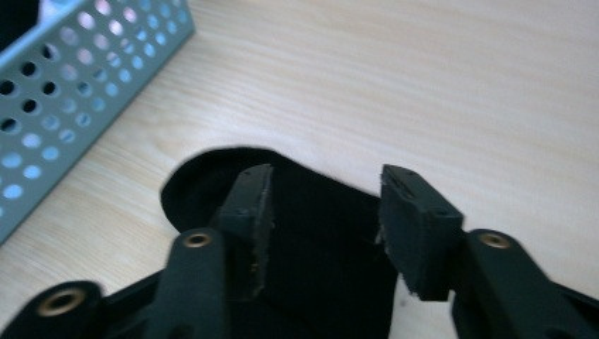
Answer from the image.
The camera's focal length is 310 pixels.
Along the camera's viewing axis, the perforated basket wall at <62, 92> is 190 millimetres out.
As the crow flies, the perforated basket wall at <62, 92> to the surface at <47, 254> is 102 millimetres.
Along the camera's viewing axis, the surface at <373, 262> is 181 millimetres out.
